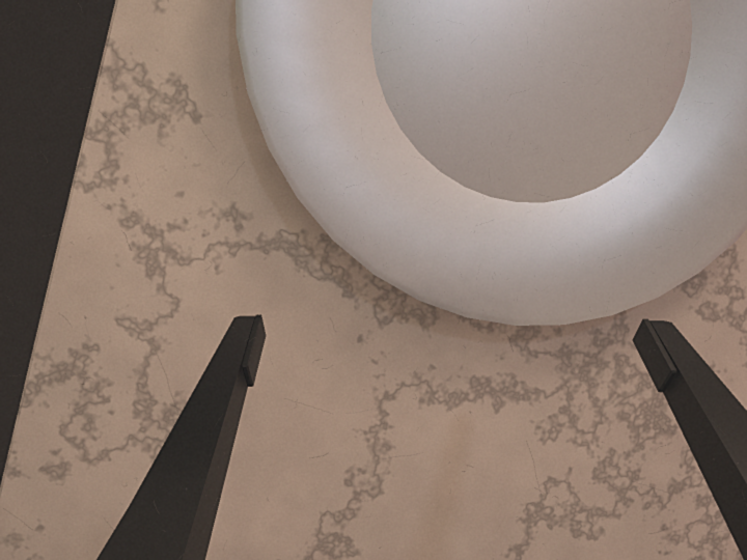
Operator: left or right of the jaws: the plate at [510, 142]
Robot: Right
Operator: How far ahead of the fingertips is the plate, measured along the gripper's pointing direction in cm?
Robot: 10.9 cm
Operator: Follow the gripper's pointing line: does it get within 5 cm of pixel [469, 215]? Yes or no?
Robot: Yes
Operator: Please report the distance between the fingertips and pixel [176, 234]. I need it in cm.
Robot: 13.2 cm
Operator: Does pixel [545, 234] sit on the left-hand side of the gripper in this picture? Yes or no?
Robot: No
